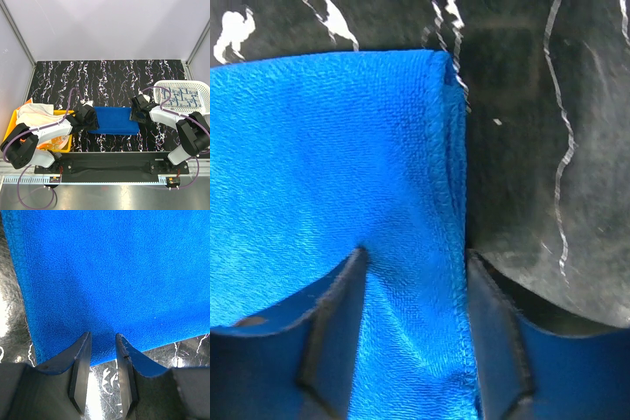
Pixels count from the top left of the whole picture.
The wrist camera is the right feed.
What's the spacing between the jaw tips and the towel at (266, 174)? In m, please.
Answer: I'd put it at 0.070 meters.
